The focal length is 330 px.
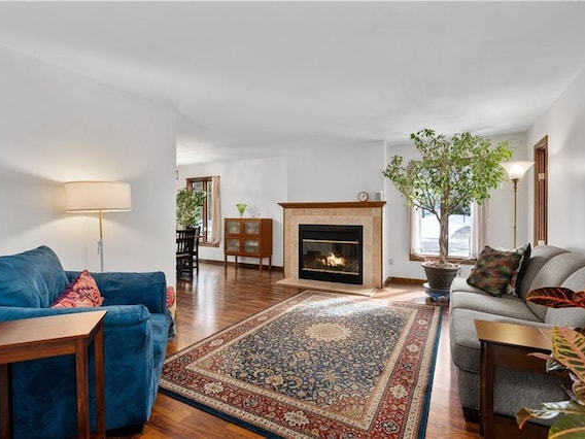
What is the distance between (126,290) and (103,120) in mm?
1684

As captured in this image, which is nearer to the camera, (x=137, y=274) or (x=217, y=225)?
(x=137, y=274)

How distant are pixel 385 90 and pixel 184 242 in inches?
167

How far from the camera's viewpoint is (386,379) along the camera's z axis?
236 centimetres

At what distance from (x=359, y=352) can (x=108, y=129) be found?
309 cm

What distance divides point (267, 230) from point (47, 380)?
5261 mm

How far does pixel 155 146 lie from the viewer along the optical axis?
3626 mm

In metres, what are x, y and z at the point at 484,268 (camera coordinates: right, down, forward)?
(1.86, 0.48, 3.12)

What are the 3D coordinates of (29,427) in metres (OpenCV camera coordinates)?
(-1.25, 0.99, 1.61)

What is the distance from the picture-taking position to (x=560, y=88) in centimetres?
305

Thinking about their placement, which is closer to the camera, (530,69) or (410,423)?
(410,423)

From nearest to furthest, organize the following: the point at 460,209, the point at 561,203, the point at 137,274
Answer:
1. the point at 137,274
2. the point at 561,203
3. the point at 460,209

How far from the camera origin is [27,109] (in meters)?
2.57

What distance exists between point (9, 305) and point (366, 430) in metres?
1.97

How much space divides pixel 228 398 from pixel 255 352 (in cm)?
67

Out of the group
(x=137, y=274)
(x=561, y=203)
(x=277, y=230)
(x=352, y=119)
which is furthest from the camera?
(x=277, y=230)

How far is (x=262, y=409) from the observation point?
2011 millimetres

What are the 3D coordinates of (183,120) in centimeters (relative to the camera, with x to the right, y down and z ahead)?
(-139, -127, 426)

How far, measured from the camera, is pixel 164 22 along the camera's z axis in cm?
210

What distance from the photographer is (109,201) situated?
9.01 ft

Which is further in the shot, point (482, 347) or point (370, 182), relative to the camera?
point (370, 182)

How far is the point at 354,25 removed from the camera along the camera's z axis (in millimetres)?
2105

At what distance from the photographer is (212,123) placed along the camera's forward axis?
4.37 m
